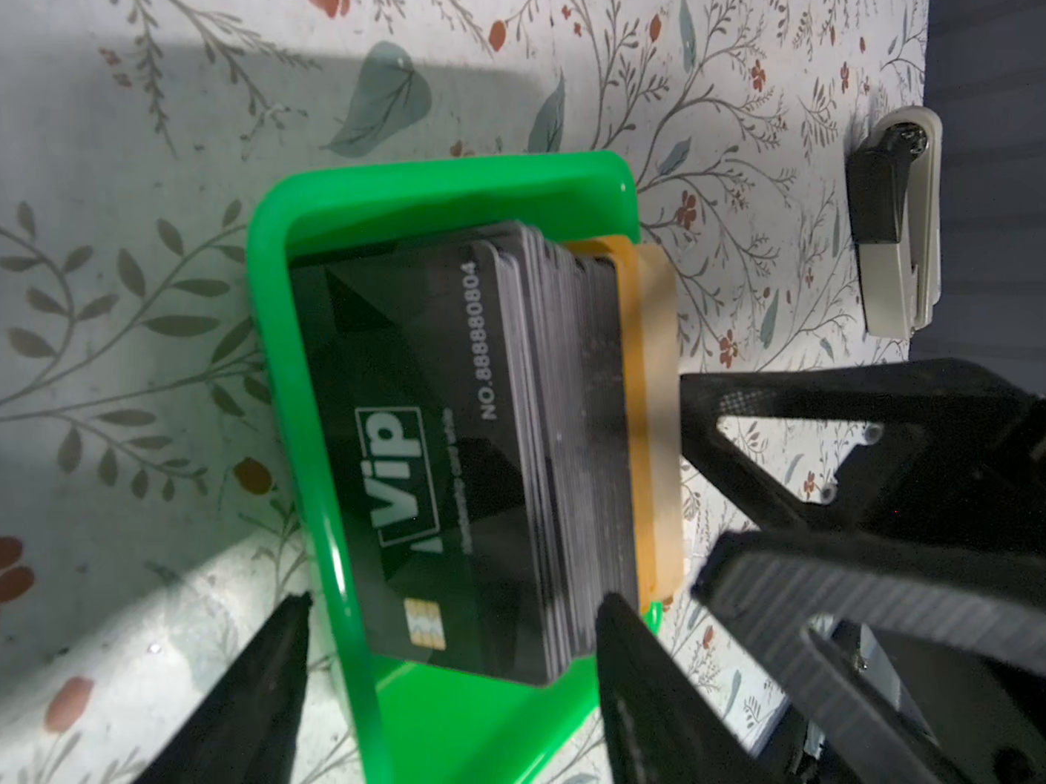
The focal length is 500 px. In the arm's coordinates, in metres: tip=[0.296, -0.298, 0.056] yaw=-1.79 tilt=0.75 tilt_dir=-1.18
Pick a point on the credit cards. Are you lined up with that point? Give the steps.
Credit cards: at (432, 434)
Spot straight below the gripper: (398, 590)
Error right in the picture ≈ 0.001 m
Error up in the picture ≈ 0.033 m
Picture right, in the arm's axes = (cos(yaw), sin(yaw)) = (cos(-1.79), sin(-1.79)) = (-0.217, -0.976)
Picture up, in the arm's axes = (-sin(yaw), cos(yaw)) = (0.976, -0.217)
Move = error right × picture right + error up × picture up = 0.001 × (-0.217, -0.976) + 0.033 × (0.976, -0.217) = (0.032, -0.008) m
Goal = tip + move = (0.296, -0.298) + (0.032, -0.008) = (0.328, -0.306) m
Distance to move = √(0.032² + (-0.008)²) = 0.033 m
Lined up (within 0.02 m)? 0.033 ≥ 0.02, so no
